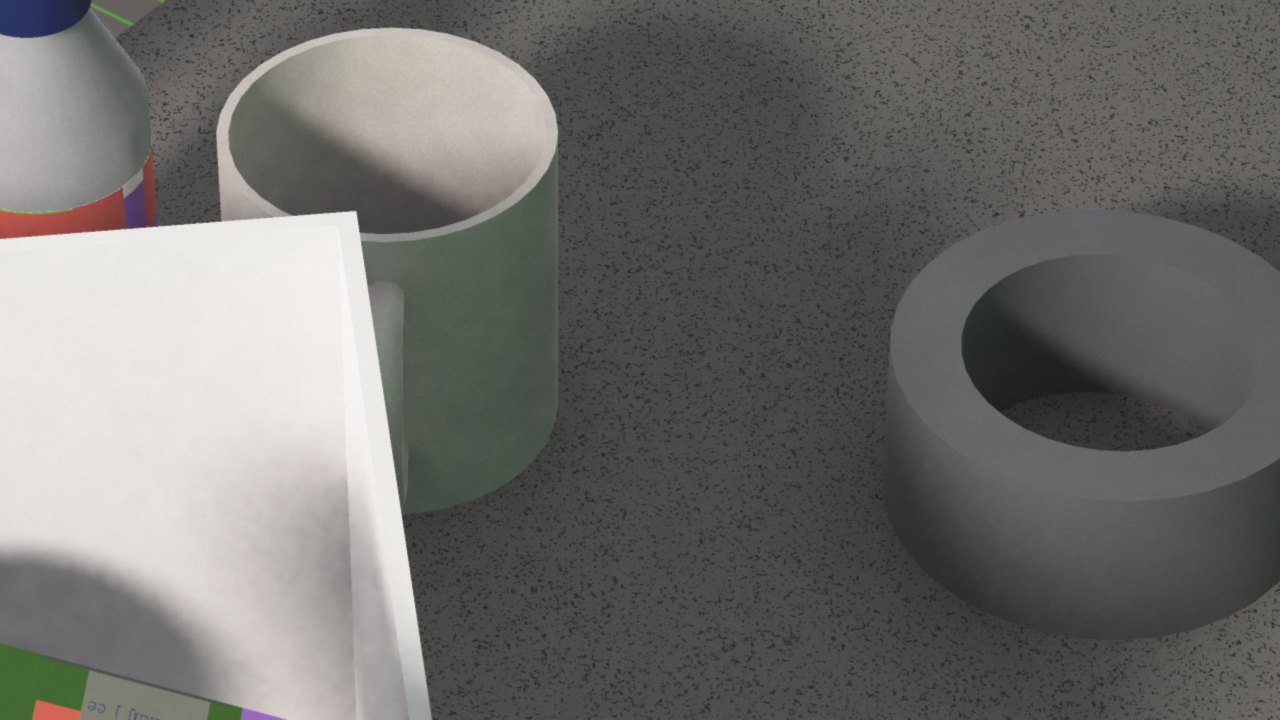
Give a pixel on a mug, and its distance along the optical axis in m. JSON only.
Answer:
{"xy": [432, 290], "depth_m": 1.240}

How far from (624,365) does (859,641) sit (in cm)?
12.0

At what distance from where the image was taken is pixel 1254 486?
1236mm

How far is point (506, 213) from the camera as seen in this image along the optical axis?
4.061 feet

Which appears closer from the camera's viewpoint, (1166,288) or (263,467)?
(263,467)

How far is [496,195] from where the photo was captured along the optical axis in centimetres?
131.2

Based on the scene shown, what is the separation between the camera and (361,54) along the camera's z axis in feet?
4.240

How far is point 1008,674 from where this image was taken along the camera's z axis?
49.08 inches

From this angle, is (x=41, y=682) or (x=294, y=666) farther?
(x=294, y=666)

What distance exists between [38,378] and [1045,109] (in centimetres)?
39.4

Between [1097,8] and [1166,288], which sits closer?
[1166,288]

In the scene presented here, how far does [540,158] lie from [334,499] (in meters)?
0.132

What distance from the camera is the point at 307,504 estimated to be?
116.0 centimetres

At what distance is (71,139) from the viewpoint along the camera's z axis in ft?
4.048

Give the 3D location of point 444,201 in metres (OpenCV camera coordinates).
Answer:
(-0.052, -0.042, 1.324)

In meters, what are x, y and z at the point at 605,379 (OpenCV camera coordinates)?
(-0.009, 0.005, 1.328)

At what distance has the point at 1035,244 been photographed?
1.297 meters

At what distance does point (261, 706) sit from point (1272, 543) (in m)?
0.260
